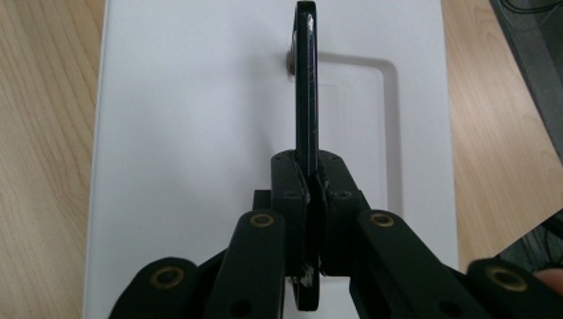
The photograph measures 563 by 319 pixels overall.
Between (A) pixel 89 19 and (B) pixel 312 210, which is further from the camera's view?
(A) pixel 89 19

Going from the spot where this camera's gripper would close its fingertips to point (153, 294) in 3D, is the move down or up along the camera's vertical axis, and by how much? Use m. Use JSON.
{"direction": "down", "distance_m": 0.018}

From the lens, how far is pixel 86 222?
0.634 feet

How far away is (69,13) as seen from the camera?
20.3 cm

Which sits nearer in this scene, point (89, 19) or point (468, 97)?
point (89, 19)

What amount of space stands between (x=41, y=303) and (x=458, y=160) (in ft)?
1.13

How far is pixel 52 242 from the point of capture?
0.615 ft

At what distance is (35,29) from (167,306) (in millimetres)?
238

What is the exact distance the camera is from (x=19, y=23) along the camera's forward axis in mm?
195

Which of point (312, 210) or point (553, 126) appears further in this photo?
point (553, 126)

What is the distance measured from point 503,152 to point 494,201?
51 millimetres

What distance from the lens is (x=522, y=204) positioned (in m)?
0.28

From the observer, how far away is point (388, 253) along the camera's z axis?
0.06 m

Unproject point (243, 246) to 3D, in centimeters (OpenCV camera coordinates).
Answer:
(-0.8, 1.9, 6.3)

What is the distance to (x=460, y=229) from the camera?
26.5 cm

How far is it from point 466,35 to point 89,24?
336 mm

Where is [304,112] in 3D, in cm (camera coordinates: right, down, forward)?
(0.8, -1.6, 9.7)

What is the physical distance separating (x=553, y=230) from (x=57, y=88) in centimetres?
137.0

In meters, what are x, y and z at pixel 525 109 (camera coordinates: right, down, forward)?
(0.253, -0.051, 0.297)

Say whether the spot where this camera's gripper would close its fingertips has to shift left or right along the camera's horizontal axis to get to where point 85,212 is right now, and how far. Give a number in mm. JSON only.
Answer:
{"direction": "left", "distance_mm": 141}

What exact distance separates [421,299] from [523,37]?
1557 mm

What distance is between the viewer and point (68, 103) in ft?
0.65

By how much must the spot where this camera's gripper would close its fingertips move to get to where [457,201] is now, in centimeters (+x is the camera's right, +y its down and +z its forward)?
(15.5, 3.3, 15.4)

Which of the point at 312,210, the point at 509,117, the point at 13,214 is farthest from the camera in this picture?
the point at 509,117

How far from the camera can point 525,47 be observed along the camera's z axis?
1159 mm

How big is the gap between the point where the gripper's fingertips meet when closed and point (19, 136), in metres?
0.20

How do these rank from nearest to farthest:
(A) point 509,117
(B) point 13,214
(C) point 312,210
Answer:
(C) point 312,210 < (B) point 13,214 < (A) point 509,117
